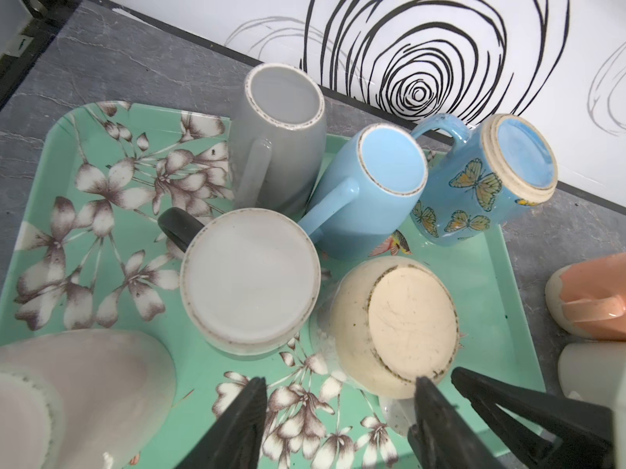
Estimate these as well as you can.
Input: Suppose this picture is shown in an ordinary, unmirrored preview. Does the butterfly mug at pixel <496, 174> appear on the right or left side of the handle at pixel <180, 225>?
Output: right
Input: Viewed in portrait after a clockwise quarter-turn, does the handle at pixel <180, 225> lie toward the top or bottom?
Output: top
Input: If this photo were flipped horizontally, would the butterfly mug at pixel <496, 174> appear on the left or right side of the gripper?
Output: left
